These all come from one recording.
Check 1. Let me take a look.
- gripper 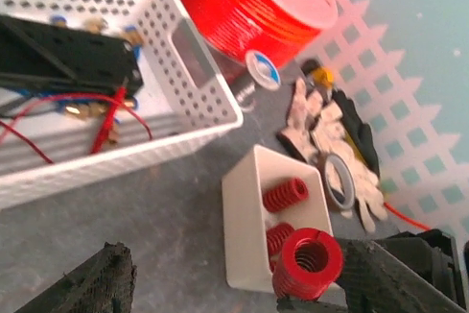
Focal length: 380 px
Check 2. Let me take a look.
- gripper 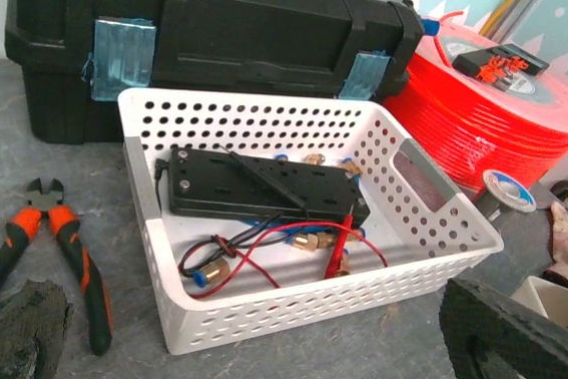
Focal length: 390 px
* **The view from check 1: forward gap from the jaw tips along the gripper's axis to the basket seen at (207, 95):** 33.4 centimetres
